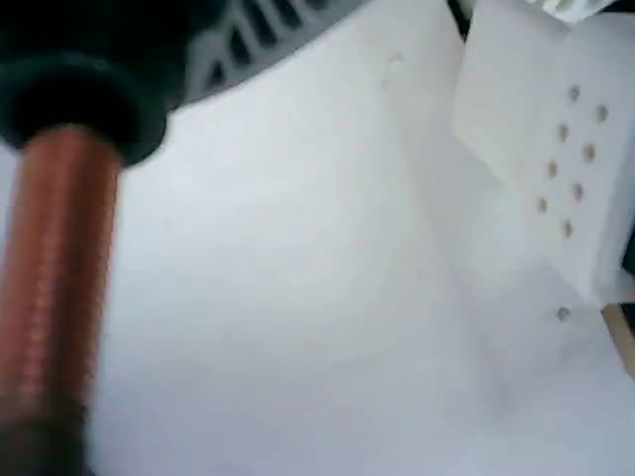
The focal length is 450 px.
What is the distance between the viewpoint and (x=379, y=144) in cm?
37.9

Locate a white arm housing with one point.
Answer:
(545,149)

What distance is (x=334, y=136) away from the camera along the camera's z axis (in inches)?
14.95

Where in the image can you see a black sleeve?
[74, 99]

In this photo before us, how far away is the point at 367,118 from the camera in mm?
382
